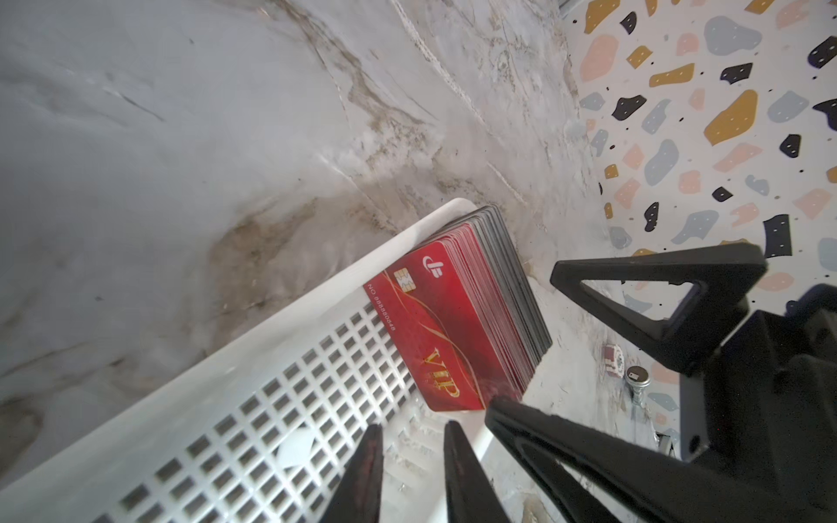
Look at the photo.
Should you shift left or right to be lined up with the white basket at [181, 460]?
left
